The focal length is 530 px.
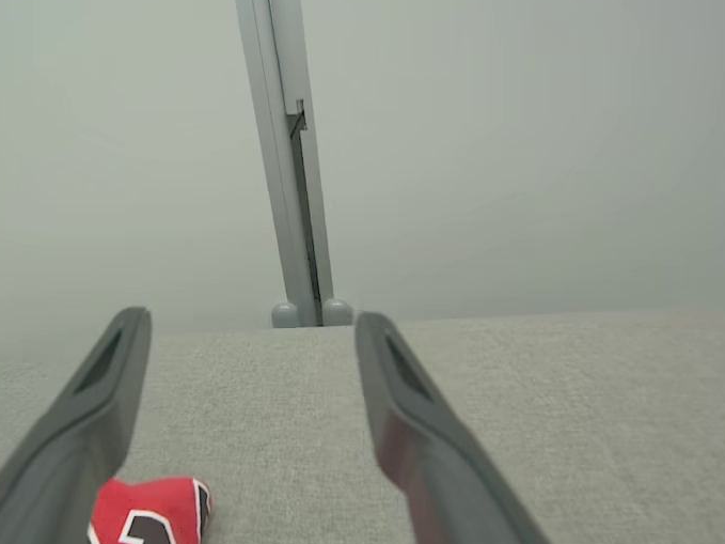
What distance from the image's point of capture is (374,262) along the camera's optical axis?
2.213ft

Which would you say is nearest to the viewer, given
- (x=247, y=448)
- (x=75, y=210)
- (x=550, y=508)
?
(x=550, y=508)

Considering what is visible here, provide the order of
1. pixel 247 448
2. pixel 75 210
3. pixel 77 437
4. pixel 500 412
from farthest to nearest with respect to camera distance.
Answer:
pixel 75 210 > pixel 500 412 > pixel 247 448 > pixel 77 437

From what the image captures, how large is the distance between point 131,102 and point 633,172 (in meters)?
0.57

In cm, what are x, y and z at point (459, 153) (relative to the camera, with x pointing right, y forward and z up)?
(10.4, 61.7, 13.2)

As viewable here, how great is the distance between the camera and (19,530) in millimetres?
53

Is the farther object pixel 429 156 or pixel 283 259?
pixel 283 259

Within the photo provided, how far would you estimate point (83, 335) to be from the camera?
2.384ft

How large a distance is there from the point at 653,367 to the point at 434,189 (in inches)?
13.64

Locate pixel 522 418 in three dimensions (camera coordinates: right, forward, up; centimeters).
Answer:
(8.3, 29.3, -7.8)

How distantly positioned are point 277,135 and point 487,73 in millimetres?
233

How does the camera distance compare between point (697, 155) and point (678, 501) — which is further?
point (697, 155)

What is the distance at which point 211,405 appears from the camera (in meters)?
0.31

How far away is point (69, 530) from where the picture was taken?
0.197 feet

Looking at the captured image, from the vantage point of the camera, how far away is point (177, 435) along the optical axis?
0.936 feet

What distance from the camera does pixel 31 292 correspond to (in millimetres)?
701

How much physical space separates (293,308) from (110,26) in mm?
407

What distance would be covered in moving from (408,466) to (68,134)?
679mm

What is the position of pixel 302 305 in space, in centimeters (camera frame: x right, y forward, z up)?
(-8.2, 70.6, -4.4)

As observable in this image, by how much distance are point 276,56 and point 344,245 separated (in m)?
0.23

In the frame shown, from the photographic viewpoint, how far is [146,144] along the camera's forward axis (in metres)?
0.61

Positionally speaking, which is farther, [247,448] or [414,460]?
[247,448]

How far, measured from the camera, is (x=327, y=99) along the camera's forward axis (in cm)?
59.4
